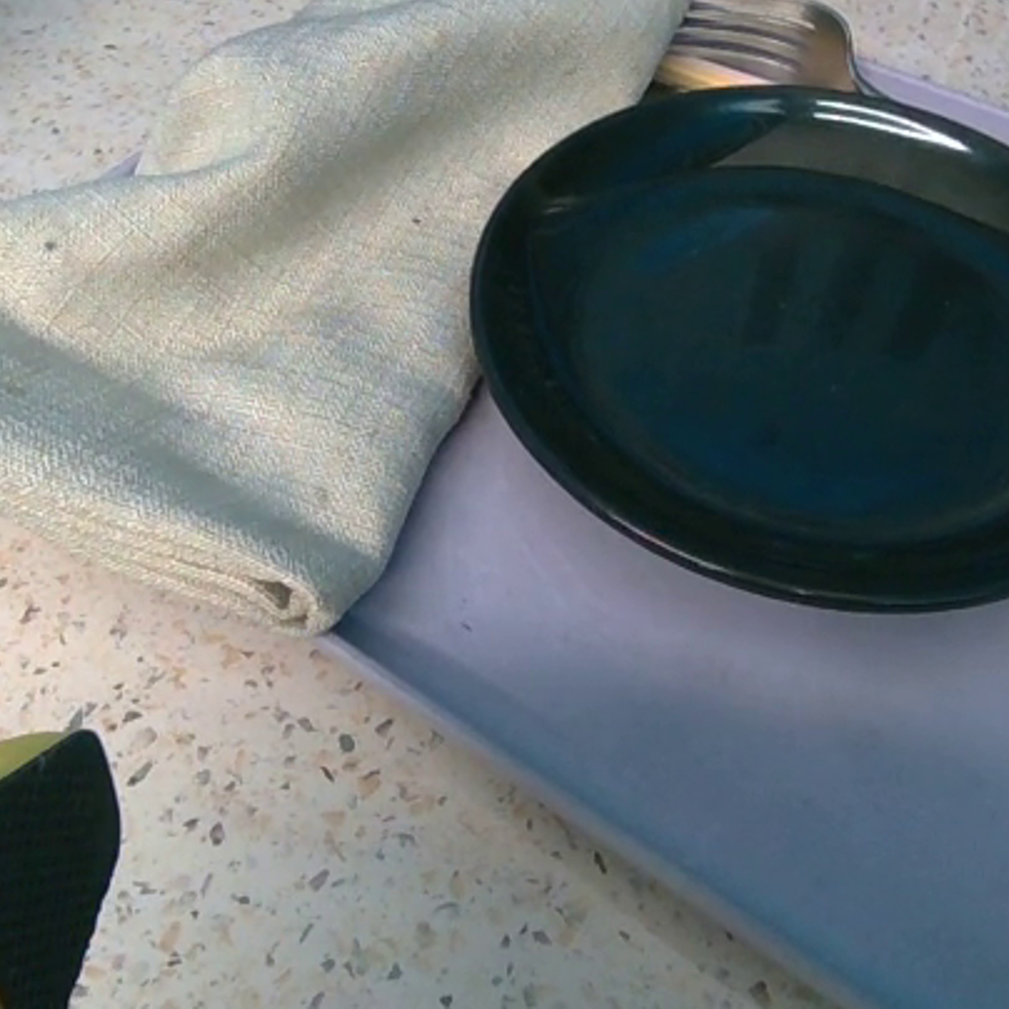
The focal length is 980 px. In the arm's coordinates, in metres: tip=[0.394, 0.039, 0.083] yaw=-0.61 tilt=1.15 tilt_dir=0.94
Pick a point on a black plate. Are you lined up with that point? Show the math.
Black plate: at (832, 335)
Spot straight below the gripper: (567, 952)
Gap right in the picture ≈ 0.057 m
Gap up in the picture ≈ 0.116 m
Picture right, in the arm's axes = (cos(yaw), sin(yaw)) = (cos(-0.61), sin(-0.61)) = (0.820, -0.573)
Picture up, in the arm's axes = (-sin(yaw), cos(yaw)) = (0.573, 0.820)
Move = gap right × picture right + gap up × picture up = 0.057 × (0.820, -0.573) + 0.116 × (0.573, 0.820) = (0.113, 0.062) m
New position = tip + move = (0.394, 0.039) + (0.113, 0.062) = (0.507, 0.101) m
Distance to move = √(0.113² + 0.062²) = 0.129 m
Lined up (within 0.02 m)? 0.129 ≥ 0.02, so no
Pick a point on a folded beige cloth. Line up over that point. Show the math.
Folded beige cloth: at (246, 285)
Spot straight below the gripper: (567, 952)
Gap right in the picture ≈ -0.068 m
Gap up in the picture ≈ 0.118 m
Picture right, in the arm's axes = (cos(yaw), sin(yaw)) = (cos(-0.61), sin(-0.61)) = (0.820, -0.573)
Picture up, in the arm's axes = (-sin(yaw), cos(yaw)) = (0.573, 0.820)
Move = gap right × picture right + gap up × picture up = -0.068 × (0.820, -0.573) + 0.118 × (0.573, 0.820) = (0.012, 0.136) m
New position = tip + move = (0.394, 0.039) + (0.012, 0.136) = (0.406, 0.175) m
Distance to move = √(0.012² + 0.136²) = 0.137 m
Lined up before the move (within 0.02 m)? 0.137 ≥ 0.02, so no
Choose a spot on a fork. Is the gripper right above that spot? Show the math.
Fork: at (770, 41)
Spot straight below the gripper: (567, 952)
Gap right in the picture ≈ 0.056 m
Gap up in the picture ≈ 0.224 m
Picture right, in the arm's axes = (cos(yaw), sin(yaw)) = (cos(-0.61), sin(-0.61)) = (0.820, -0.573)
Picture up, in the arm's axes = (-sin(yaw), cos(yaw)) = (0.573, 0.820)
Move = gap right × picture right + gap up × picture up = 0.056 × (0.820, -0.573) + 0.224 × (0.573, 0.820) = (0.174, 0.152) m
New position = tip + move = (0.394, 0.039) + (0.174, 0.152) = (0.568, 0.191) m
Distance to move = √(0.174² + 0.152²) = 0.231 m
Lined up (within 0.02 m)? 0.231 ≥ 0.02, so no
